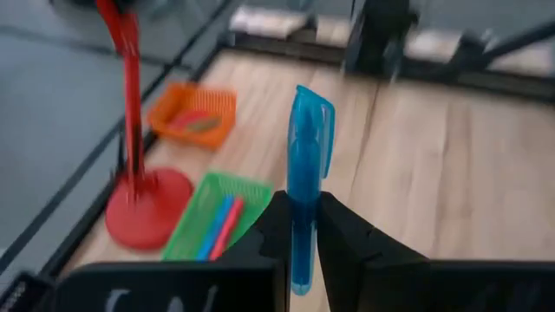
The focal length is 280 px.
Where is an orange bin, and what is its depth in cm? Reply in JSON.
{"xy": [186, 99], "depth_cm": 59.4}
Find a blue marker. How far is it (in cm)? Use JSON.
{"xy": [313, 111], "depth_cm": 9.0}
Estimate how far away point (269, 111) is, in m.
0.588
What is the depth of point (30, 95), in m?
2.043
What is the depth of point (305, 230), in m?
0.102
